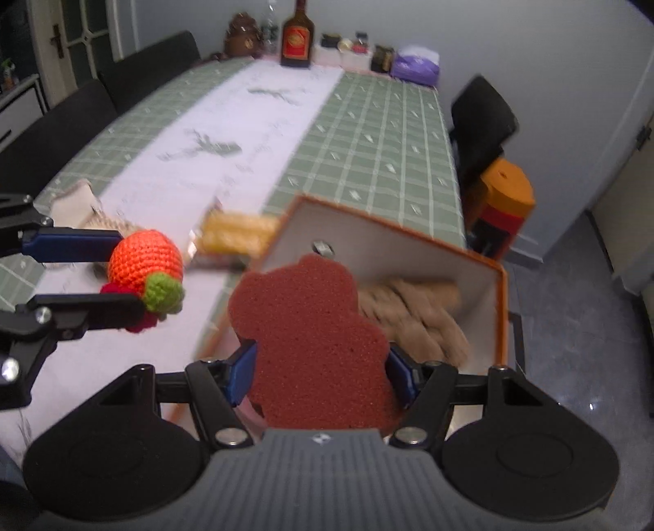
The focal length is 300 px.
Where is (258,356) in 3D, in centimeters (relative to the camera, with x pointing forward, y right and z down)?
(13.0, -2.8, 3.6)

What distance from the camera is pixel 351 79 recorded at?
0.744 meters

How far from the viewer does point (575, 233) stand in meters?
1.627

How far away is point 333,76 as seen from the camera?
0.748m

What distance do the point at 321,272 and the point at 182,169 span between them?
0.414 metres

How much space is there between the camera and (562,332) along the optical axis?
1.188 meters

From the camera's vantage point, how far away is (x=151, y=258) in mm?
134

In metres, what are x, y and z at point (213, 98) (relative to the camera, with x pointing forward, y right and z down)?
(0.615, -0.262, -0.426)

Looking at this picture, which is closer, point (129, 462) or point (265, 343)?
point (129, 462)

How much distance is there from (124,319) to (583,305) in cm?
198.3

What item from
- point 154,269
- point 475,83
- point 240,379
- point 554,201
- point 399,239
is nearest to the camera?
point 240,379

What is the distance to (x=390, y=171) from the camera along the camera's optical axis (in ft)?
1.618

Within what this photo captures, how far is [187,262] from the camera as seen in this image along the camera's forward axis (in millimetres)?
337

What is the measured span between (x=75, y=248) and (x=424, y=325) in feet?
0.812

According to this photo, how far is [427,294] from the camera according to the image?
0.277 meters

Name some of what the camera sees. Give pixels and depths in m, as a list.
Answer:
- red sponge (315, 347): 0.130 m

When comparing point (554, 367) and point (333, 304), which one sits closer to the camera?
point (333, 304)

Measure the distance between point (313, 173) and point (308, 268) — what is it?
34.7cm
